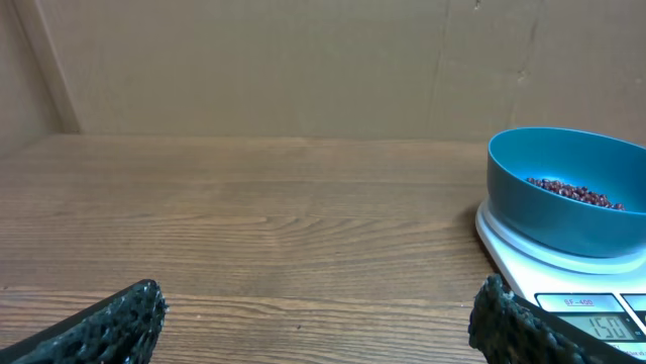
> Which way is the display located at (604, 327) from the gripper, left or right?
The display located at (604, 327)? right.
> How far must I translate sideways so my jaws align with the blue bowl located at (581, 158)?
Maybe 290mm to the right.
> how far forward along the gripper's axis is the blue bowl relative to the finger tips
It's 270mm.
> Along the gripper's pointing direction, how far is the fingertip plane from the display located at (604, 327)?
Around 105mm forward.
> From the camera's perspective on the wrist, up or down to point at the display located at (604, 327)?
Head down to aim at the display located at (604, 327).
